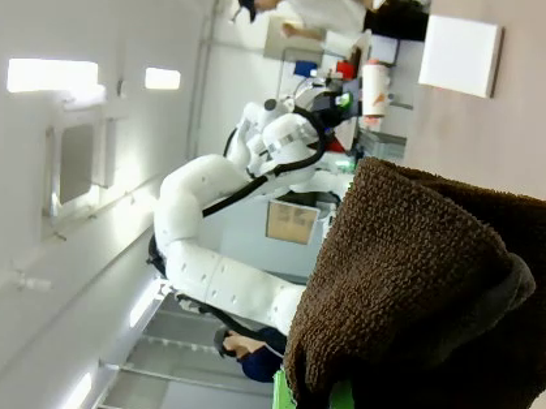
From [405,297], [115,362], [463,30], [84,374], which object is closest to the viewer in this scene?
[405,297]

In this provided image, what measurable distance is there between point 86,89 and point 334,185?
1812mm

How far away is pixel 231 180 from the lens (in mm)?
1125

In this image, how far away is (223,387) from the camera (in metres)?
4.111

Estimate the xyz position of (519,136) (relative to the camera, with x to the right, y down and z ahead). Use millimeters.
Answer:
(290, -88, 512)

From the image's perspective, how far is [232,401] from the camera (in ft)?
12.978

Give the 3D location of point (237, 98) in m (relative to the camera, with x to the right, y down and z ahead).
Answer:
(-0.420, -1.263, 5.555)

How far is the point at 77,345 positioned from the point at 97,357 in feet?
1.446

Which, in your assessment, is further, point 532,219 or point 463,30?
point 463,30

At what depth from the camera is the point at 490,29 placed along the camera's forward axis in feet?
1.943

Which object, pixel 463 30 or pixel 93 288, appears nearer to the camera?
pixel 463 30

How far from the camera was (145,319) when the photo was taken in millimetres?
4783

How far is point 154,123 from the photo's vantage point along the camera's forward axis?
438.5 centimetres

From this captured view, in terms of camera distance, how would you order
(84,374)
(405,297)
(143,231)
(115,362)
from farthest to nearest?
(143,231) → (115,362) → (84,374) → (405,297)

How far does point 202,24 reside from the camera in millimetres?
5196

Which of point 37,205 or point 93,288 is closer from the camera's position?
point 37,205

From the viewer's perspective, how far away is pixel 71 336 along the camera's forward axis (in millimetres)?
3174

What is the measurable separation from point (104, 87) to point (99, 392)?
2479mm

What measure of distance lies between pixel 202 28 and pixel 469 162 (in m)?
5.076

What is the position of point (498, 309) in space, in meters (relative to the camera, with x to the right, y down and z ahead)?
(0.055, 0.025, 0.105)

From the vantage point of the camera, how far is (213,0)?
17.666 feet

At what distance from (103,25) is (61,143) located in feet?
2.986
